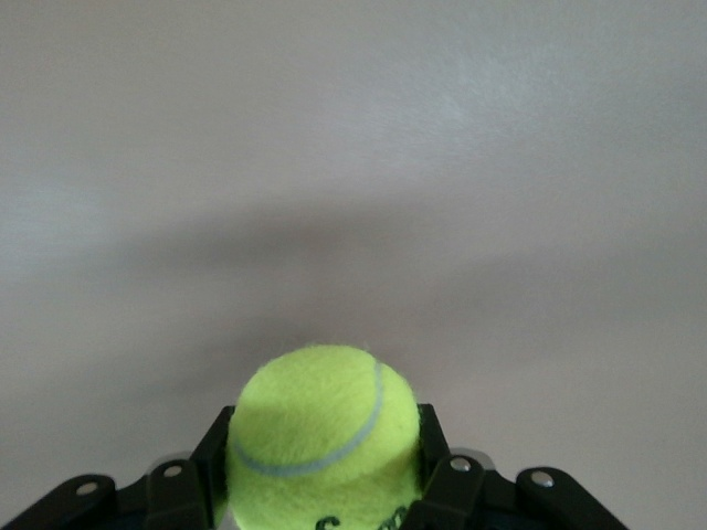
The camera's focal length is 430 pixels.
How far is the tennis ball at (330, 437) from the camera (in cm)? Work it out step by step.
Actual span ≈ 5.6 cm
Endpoints: (228, 437), (418, 437)
Span in the image = 418 − 228 = 190 px
Depth = focal length × actual span ÷ span in the image = 430 × 5.6 ÷ 190 = 12.7 cm
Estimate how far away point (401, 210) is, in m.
0.235
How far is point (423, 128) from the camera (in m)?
0.225
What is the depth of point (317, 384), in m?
0.124
